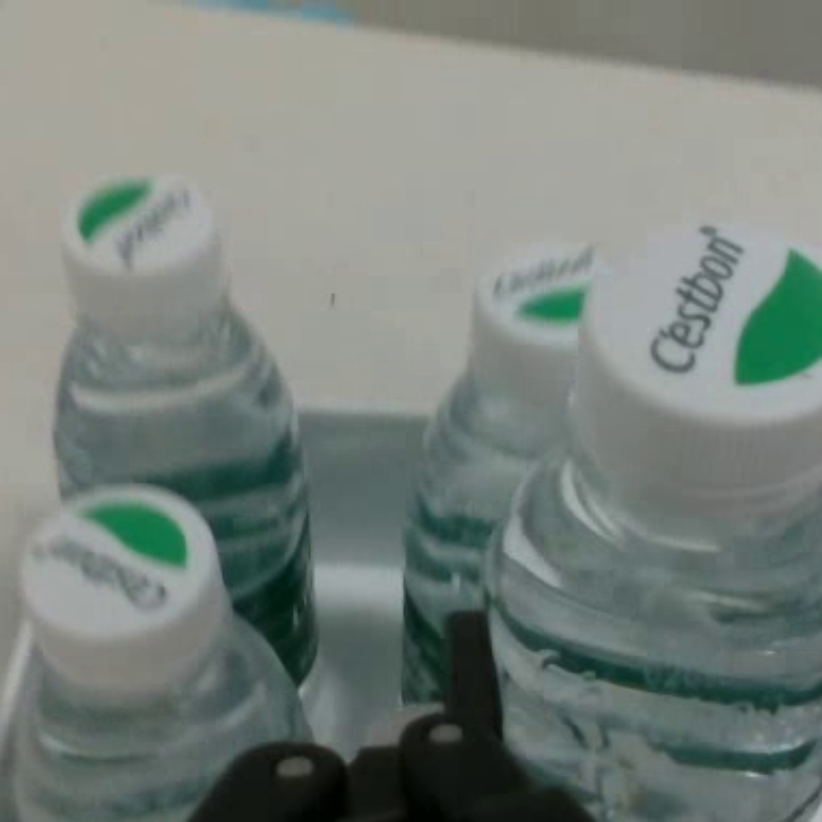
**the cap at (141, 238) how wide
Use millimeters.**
I'd put it at 31 mm.

